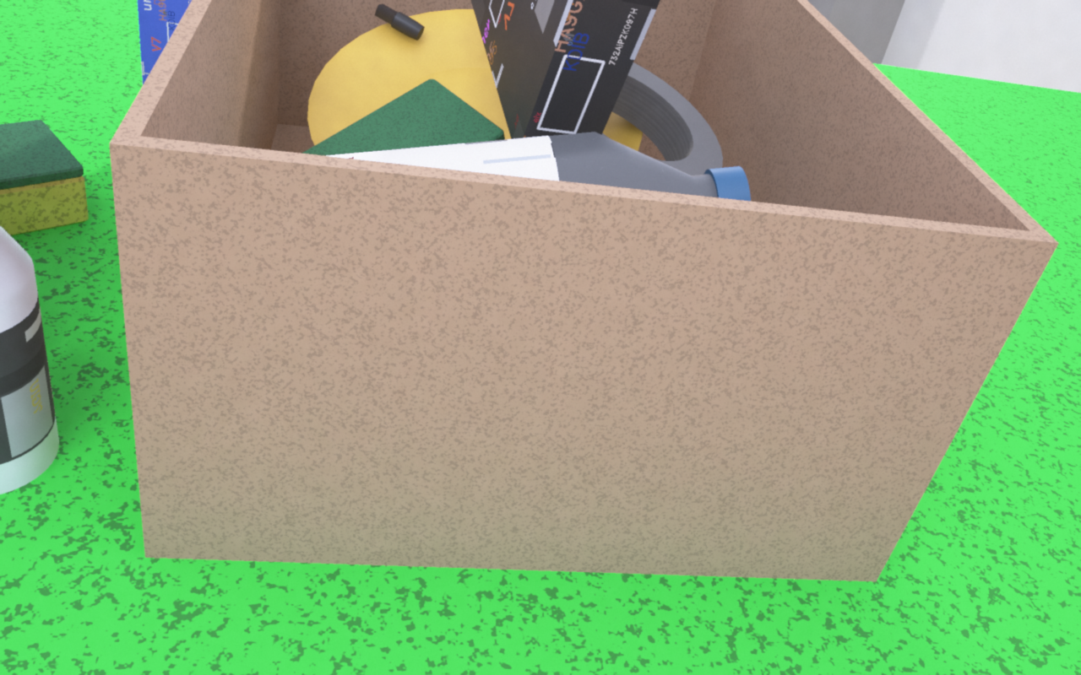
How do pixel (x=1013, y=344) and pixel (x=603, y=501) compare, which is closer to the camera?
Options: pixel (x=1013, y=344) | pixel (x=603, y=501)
pixel (x=603, y=501)
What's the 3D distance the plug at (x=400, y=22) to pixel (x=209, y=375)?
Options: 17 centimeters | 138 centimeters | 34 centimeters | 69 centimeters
34 centimeters
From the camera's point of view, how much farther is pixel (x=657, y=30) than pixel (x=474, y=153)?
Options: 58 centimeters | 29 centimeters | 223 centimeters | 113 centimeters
29 centimeters
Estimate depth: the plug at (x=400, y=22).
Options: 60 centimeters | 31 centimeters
60 centimeters
